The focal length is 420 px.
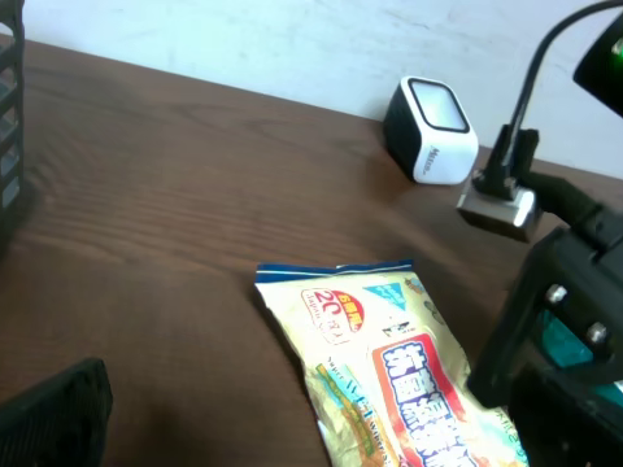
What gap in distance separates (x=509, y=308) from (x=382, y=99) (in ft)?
1.486

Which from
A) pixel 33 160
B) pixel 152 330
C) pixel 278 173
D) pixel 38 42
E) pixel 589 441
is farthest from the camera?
pixel 38 42

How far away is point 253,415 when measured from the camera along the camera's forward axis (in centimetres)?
23.8

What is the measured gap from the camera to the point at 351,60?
0.554 meters

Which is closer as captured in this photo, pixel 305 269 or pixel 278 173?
pixel 305 269

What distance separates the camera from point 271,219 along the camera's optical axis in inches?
14.73

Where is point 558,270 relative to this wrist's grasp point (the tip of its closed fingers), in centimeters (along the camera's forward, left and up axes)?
(8.9, -11.0, 1.8)

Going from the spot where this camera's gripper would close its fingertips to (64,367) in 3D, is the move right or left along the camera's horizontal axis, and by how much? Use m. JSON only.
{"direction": "left", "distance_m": 0.133}

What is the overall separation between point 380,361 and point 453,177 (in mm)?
314

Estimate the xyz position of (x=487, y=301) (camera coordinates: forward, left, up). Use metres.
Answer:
(0.377, -0.157, -0.061)

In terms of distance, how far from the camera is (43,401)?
76 millimetres

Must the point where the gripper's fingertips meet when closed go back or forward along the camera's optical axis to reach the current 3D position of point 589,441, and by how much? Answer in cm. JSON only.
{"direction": "back", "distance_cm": 2.5}

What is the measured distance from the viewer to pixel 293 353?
0.910 ft

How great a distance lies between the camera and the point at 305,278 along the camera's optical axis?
30.8 cm

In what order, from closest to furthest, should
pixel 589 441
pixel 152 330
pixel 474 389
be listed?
pixel 589 441, pixel 474 389, pixel 152 330

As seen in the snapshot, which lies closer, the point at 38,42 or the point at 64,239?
the point at 64,239

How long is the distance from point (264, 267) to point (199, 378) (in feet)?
0.308

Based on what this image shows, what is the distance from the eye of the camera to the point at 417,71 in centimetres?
57.3

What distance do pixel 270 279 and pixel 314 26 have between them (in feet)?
1.198

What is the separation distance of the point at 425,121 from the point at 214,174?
246mm

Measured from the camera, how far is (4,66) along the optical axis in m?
0.198

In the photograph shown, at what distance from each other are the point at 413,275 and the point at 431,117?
0.236 m

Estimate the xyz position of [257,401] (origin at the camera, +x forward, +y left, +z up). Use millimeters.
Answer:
(245, 31, -98)

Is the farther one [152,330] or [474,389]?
[152,330]

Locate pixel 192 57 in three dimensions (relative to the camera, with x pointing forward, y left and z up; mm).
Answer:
(530, 150, 223)

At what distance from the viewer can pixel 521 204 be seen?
229mm

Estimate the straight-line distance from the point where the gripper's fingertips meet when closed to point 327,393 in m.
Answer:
0.165
